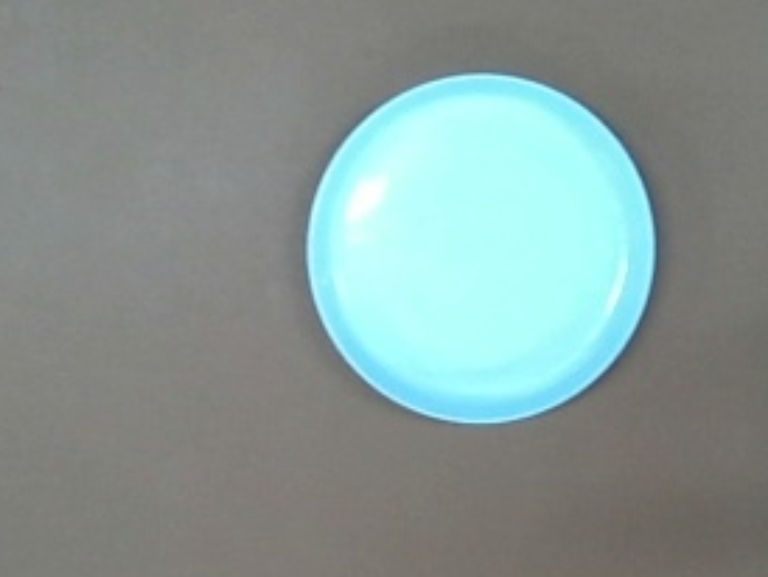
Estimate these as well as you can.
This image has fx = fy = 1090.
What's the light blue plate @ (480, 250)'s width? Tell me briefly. Maybe 18.7 cm.
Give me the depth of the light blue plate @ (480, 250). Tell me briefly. 59.6 cm, roughly.
